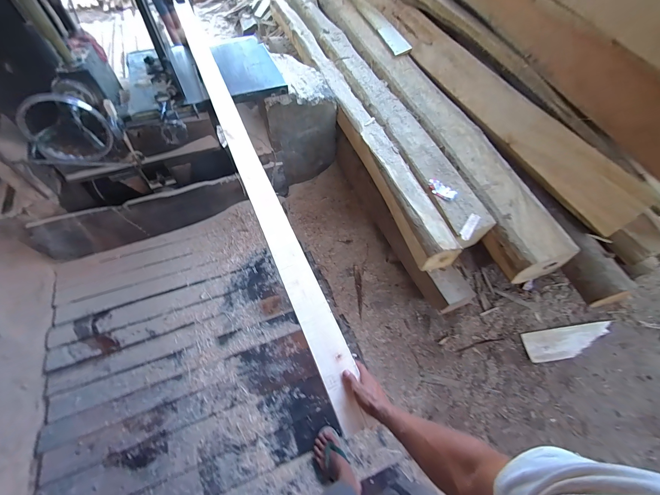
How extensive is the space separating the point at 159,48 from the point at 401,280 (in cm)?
170.1

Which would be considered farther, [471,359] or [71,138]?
[471,359]

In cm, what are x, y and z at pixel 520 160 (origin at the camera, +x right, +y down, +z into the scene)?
(90.1, -41.0, 131.2)

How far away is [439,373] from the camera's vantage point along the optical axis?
55.88 inches

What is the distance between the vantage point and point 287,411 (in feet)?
4.368

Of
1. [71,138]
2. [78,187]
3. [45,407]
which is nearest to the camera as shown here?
[71,138]

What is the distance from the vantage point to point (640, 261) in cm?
113.8

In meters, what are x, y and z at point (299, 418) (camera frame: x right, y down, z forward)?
(-0.146, 0.810, 1.318)

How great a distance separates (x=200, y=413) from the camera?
1317 millimetres

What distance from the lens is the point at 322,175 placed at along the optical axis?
211.6 centimetres

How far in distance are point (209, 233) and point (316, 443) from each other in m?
1.382

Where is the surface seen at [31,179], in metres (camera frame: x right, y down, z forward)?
(-1.493, -0.340, 1.389)

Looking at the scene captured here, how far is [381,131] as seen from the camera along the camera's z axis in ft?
5.029

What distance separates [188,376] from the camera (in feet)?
4.636

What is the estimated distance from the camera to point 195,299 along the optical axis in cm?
162.8

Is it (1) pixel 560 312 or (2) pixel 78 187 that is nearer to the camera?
(1) pixel 560 312

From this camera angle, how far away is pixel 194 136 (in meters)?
1.467

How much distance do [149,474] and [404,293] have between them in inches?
58.60

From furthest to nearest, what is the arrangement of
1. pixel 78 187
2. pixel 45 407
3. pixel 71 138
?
pixel 78 187 → pixel 45 407 → pixel 71 138

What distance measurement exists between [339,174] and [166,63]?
1.157m

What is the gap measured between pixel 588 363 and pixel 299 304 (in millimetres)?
1445

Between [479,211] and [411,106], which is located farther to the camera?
[411,106]

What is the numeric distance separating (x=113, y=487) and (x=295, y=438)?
0.782 m
